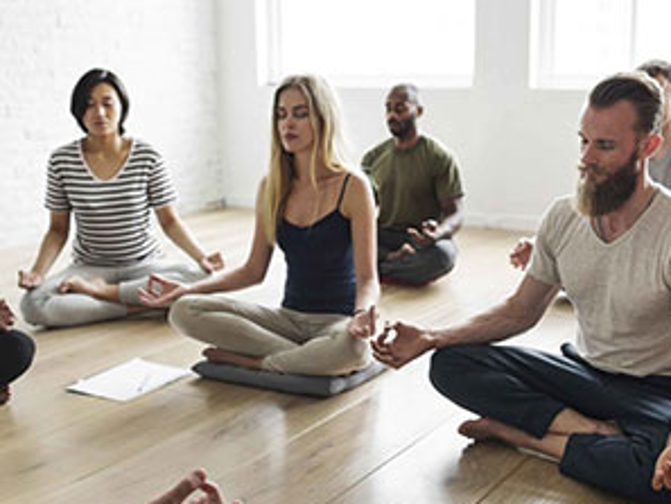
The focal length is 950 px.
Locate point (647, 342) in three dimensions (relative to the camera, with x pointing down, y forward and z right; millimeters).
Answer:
(242, 2527, 837)

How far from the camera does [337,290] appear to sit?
3.44m

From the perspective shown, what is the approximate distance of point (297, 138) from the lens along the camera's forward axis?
10.8ft

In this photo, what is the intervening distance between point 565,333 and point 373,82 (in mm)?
3723

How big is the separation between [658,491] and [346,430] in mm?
986

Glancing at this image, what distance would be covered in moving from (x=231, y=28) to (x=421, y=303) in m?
3.92

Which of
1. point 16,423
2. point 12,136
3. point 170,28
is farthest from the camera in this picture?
point 170,28

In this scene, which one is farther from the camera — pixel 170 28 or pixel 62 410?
pixel 170 28

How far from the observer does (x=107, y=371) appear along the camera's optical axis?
3.60m

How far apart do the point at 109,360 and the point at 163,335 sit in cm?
37

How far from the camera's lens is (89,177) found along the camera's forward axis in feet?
13.9

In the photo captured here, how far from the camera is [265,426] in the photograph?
3.03 meters

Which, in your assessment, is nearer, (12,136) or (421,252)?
(421,252)

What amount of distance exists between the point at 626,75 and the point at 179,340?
7.57 ft

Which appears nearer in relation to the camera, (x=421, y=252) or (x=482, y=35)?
(x=421, y=252)

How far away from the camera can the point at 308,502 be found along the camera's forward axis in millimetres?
2484

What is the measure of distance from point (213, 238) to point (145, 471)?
3832 millimetres

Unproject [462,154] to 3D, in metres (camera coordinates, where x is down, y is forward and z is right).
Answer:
(-0.70, 6.79, 0.91)

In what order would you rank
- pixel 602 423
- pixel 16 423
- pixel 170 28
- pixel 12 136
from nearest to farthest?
1. pixel 602 423
2. pixel 16 423
3. pixel 12 136
4. pixel 170 28

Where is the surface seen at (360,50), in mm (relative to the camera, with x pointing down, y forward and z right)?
(-1568, 7345, 195)

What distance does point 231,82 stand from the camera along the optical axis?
25.6 ft

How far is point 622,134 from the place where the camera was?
237cm

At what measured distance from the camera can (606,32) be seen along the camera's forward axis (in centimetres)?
627
